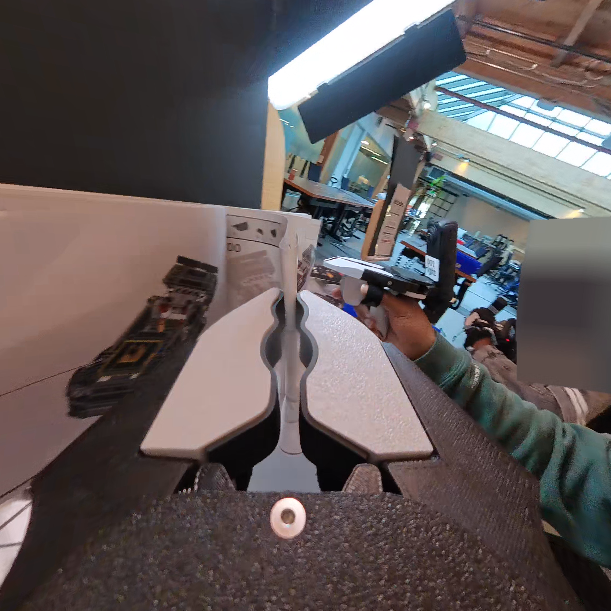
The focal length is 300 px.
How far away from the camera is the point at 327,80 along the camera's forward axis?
0.43 m

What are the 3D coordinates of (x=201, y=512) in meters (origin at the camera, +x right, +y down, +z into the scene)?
(-0.017, 0.035, 0.048)

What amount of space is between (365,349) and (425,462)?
0.04m

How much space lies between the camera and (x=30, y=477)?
127 mm

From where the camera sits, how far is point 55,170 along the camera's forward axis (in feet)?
0.41

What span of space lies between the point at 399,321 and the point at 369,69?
0.35 m

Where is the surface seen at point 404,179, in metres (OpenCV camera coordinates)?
(0.400, -0.505, 1.230)

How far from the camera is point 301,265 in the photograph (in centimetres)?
19.4

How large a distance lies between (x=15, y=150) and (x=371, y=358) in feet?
0.50

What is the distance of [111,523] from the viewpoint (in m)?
0.05

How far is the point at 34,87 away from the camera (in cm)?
11.2

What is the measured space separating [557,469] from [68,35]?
1.883ft

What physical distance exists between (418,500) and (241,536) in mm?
33

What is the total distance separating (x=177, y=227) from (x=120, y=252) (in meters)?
0.04

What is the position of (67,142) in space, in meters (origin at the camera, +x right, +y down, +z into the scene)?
(-0.102, -0.070, 0.125)

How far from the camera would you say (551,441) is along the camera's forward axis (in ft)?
1.29

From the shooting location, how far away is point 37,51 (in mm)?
112

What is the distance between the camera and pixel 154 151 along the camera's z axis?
164mm
